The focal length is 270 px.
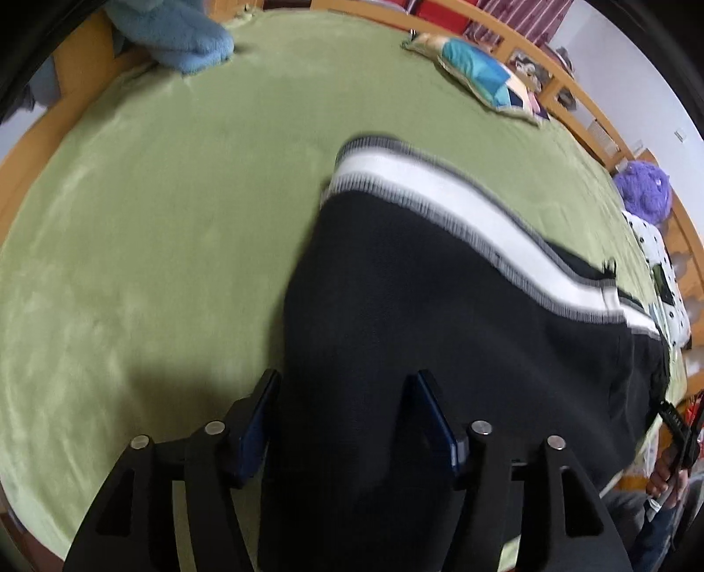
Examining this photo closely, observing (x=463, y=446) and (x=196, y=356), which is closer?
(x=463, y=446)

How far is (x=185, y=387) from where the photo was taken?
11.6 centimetres

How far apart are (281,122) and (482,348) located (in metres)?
0.255

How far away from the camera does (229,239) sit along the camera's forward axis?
153 mm

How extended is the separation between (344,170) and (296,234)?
0.051m

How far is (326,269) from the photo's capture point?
0.414 feet

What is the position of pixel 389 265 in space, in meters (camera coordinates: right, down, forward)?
(0.021, -0.020, 0.134)

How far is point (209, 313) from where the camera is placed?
0.134 m

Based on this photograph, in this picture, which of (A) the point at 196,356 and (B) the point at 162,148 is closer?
(A) the point at 196,356

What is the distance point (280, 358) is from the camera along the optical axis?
5.38 inches

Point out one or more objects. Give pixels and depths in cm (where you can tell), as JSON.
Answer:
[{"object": "patchwork cushion", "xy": [479, 79]}, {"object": "blue plush", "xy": [175, 26]}, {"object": "green bedcover", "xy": [154, 219], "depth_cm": 14.3}]

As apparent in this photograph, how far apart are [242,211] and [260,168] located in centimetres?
4.7

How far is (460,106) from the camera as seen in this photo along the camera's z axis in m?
0.352

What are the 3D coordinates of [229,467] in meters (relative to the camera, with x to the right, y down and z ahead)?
(-0.033, 0.045, 0.060)

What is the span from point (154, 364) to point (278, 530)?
0.103m

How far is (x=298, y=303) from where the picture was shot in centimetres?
12.5

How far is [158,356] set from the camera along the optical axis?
116 mm

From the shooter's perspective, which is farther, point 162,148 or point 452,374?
point 162,148
